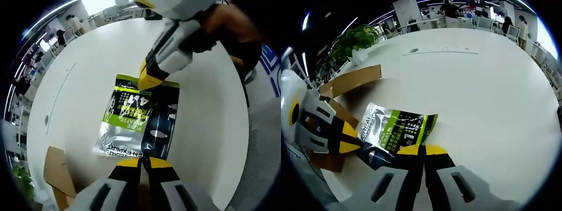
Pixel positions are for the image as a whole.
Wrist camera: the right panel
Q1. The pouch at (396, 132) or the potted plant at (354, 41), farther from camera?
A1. the potted plant

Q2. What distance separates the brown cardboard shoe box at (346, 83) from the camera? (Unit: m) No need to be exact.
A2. 0.14 metres

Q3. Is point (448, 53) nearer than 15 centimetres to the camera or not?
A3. no

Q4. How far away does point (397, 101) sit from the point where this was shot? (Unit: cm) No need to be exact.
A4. 19 centimetres

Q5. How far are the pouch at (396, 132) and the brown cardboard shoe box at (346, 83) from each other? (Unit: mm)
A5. 140 millimetres

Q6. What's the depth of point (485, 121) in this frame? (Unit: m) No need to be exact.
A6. 0.12 metres

